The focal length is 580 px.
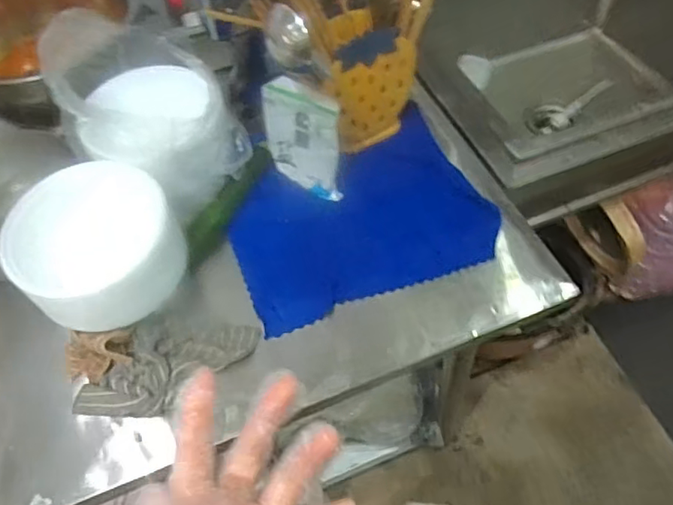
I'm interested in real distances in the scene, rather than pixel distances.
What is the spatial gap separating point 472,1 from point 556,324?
0.74 meters

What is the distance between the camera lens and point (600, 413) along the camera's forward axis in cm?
141.2

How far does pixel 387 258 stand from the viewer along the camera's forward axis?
2.396 feet

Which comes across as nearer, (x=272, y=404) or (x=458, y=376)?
(x=272, y=404)

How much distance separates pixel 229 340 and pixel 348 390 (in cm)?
14.7

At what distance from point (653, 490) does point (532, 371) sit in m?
0.35

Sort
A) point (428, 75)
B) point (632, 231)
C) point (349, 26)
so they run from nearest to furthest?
point (349, 26), point (428, 75), point (632, 231)

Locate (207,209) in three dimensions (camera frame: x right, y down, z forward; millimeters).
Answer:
(-162, -54, 736)

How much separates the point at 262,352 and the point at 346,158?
0.31 metres

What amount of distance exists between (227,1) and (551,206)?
0.65 metres

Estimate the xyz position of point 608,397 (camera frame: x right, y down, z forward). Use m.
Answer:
(0.659, 0.353, 1.418)

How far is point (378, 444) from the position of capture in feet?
3.81

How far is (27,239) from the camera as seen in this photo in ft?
1.99

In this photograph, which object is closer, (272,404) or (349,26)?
(272,404)

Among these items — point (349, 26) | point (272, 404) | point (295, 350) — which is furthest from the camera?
point (349, 26)

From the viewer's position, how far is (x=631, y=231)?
1.15 m

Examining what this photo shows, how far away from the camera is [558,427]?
1411mm

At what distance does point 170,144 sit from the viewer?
0.63 metres

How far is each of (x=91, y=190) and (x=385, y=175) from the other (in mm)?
378

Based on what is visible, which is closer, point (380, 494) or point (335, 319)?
point (335, 319)

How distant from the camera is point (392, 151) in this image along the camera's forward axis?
829 mm

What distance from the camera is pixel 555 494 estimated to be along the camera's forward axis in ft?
4.19

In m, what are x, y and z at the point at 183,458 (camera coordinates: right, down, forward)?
(-0.082, 0.111, 0.314)
